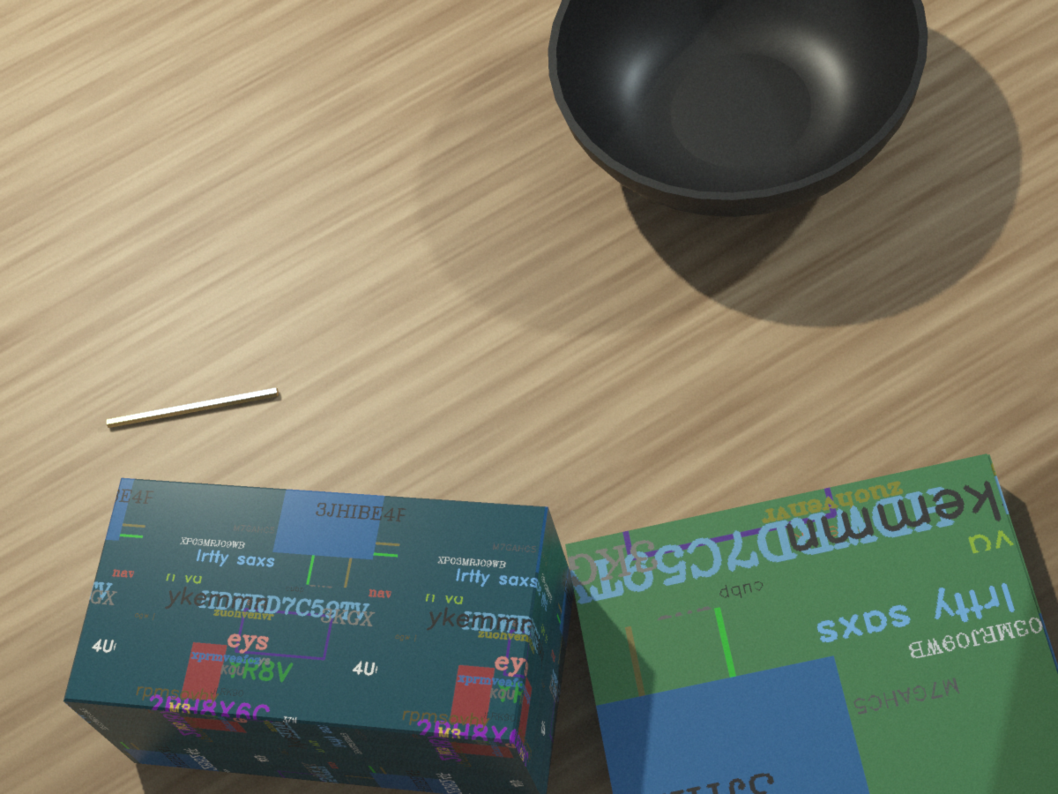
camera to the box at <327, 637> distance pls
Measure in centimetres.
about 55.0 cm

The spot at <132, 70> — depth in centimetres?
about 74.7 cm

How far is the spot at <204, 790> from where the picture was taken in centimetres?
about 60.2 cm

